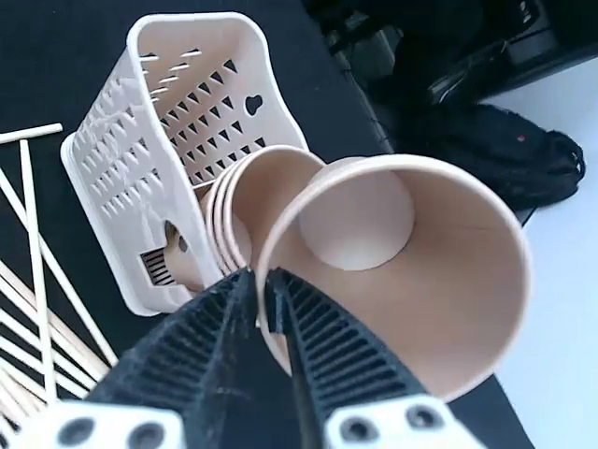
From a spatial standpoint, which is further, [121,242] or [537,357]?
[537,357]

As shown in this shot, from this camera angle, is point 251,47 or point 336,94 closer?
point 251,47

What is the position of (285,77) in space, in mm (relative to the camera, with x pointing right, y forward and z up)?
(-8, 400, 133)

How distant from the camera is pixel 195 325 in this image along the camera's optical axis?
104 millimetres

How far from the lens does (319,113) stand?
1.363ft

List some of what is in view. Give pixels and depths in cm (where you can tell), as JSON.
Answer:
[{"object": "beige basket", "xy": [160, 140], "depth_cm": 18.9}, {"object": "brown paper cup", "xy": [402, 282]}]

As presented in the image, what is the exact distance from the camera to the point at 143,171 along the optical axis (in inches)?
8.48

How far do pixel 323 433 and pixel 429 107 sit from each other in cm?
95.2

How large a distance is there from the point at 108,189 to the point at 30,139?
84 millimetres

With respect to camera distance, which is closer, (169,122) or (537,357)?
(169,122)

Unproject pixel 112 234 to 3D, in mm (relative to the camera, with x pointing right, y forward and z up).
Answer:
(-121, 285, -10)

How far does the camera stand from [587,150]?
887mm

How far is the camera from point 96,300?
0.305m

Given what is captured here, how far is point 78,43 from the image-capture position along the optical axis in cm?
31.3

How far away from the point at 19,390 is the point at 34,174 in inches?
5.60

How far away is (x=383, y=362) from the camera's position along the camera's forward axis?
0.092 meters

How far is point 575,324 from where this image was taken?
0.721 meters

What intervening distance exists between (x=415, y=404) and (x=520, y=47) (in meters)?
1.091
